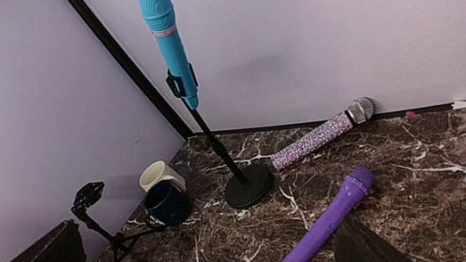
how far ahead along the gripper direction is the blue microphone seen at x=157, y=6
Around 0.340m

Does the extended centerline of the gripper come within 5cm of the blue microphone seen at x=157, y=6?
Nope

